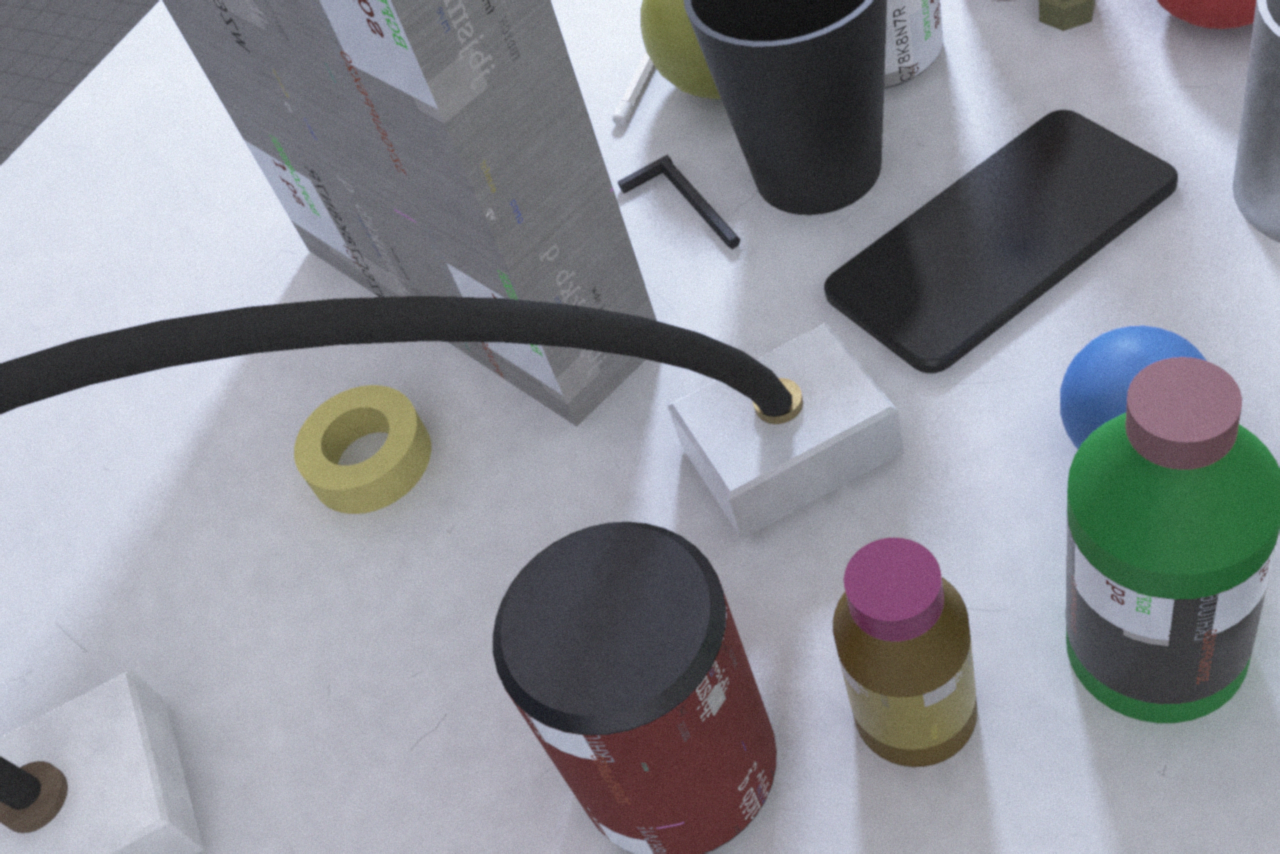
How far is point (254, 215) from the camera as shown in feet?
2.52

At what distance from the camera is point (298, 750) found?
1.834ft

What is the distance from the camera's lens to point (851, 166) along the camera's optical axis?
649mm

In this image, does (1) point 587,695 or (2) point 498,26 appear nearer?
(1) point 587,695

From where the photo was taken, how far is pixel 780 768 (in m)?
0.51

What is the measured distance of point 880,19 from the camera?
1.961 ft

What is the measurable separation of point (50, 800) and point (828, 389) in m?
0.33

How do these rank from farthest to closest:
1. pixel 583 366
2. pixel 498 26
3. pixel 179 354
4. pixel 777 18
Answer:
1. pixel 777 18
2. pixel 583 366
3. pixel 498 26
4. pixel 179 354

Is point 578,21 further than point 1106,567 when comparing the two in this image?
Yes

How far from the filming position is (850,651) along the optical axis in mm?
454

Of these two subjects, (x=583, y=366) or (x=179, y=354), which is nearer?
(x=179, y=354)

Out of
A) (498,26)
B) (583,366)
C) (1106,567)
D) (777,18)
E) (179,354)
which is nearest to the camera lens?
(179,354)

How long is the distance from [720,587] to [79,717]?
279mm

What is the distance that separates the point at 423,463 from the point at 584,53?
28.2 cm

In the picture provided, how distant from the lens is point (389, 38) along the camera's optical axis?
47.2 centimetres

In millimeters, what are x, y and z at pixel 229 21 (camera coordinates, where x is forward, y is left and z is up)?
(574, 166, 164)

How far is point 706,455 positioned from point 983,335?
134 mm

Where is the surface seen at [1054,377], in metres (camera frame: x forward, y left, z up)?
(0.584, -0.170, 0.020)

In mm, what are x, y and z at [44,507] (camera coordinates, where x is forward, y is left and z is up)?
(671, 281, -38)

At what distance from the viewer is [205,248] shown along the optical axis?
0.76 meters

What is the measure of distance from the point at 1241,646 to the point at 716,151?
1.201 ft

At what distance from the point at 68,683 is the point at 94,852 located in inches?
4.31

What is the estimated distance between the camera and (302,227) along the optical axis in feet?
2.35
